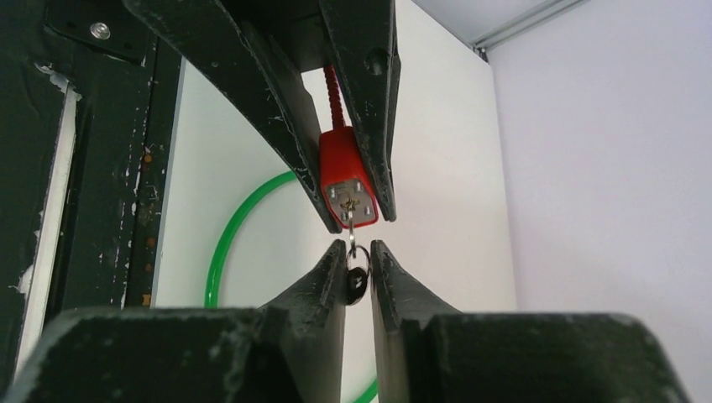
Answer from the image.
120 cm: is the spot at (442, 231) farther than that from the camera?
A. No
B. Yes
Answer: A
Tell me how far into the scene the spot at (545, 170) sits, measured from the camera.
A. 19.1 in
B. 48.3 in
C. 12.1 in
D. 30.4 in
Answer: D
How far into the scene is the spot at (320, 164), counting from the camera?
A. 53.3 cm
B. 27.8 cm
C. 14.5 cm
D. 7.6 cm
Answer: C
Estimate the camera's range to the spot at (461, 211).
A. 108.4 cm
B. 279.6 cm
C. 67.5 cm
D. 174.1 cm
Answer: C
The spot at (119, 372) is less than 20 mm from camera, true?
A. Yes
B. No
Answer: B
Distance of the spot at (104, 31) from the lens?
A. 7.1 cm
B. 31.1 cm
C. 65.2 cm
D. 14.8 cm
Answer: B
